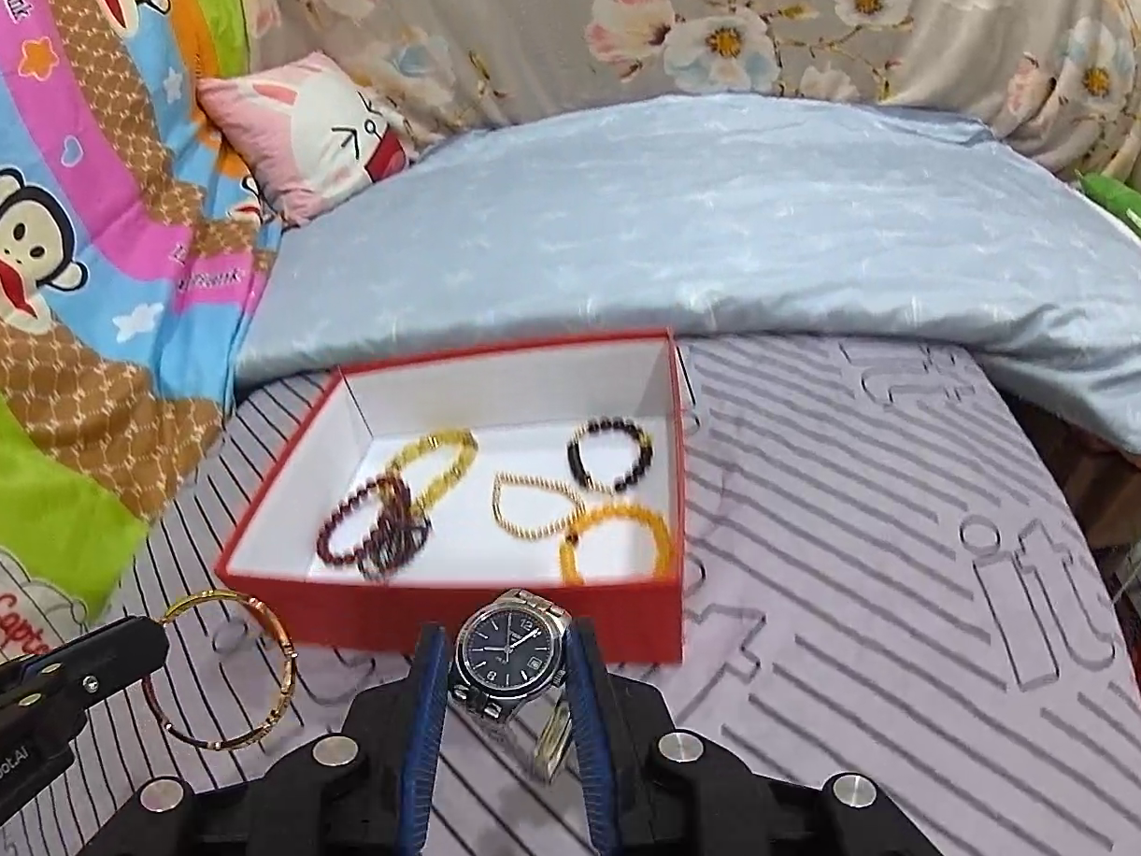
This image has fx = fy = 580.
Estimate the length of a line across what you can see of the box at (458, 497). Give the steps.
True size ≈ 24.6 cm
Edges: (254, 497), (682, 497)
Size in pixels = 682 - 254 = 428 px
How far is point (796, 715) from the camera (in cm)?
21.4
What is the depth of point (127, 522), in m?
0.456
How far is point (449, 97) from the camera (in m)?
0.979
